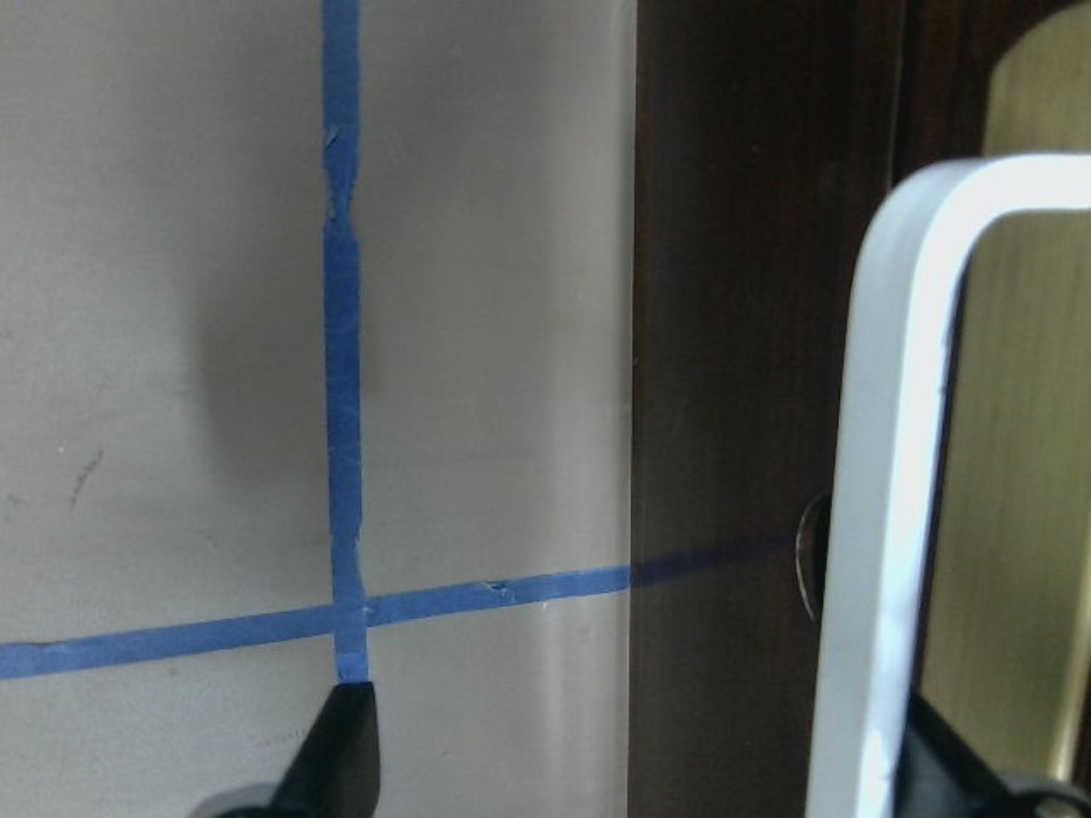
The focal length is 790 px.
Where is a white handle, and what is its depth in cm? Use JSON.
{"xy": [926, 229], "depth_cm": 12.2}
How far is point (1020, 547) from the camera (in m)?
0.127
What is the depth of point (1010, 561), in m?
0.129
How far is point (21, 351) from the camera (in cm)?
20.7
